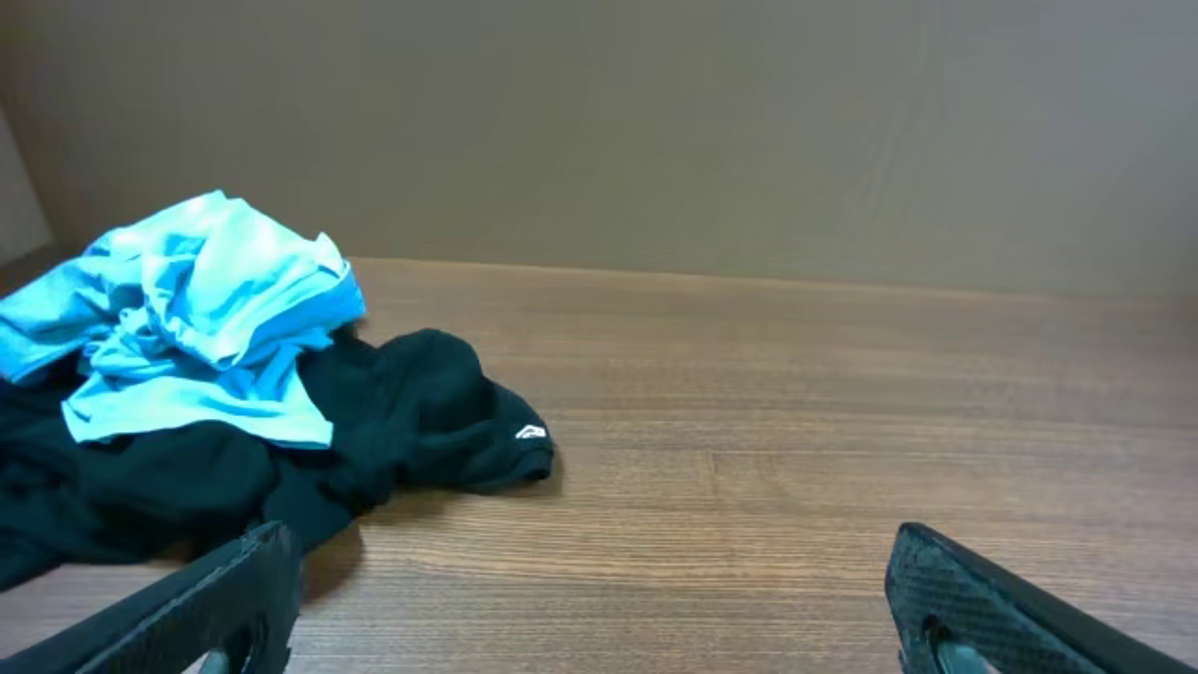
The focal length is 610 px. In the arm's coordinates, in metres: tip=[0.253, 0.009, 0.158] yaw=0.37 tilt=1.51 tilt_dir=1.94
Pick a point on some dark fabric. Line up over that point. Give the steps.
Dark fabric: pixel (102, 502)
Spot straight below the gripper: below the picture
Gap right in the picture ≈ -0.216 m
Gap up in the picture ≈ 0.132 m
Picture right, in the arm's axes = (cos(yaw), sin(yaw)) = (cos(0.37), sin(0.37)) = (0.932, 0.362)
Picture up, in the arm's axes = (-sin(yaw), cos(yaw)) = (-0.362, 0.932)
Move = gap right × picture right + gap up × picture up = -0.216 × (0.932, 0.362) + 0.132 × (-0.362, 0.932) = (-0.249, 0.045) m
New position = tip + move = (0.253, 0.009) + (-0.249, 0.045) = (0.004, 0.054) m
Length of the move = √((-0.249)² + 0.045²) = 0.253 m
Lined up to begin with (within 0.02 m)? 0.253 ≥ 0.02, so no
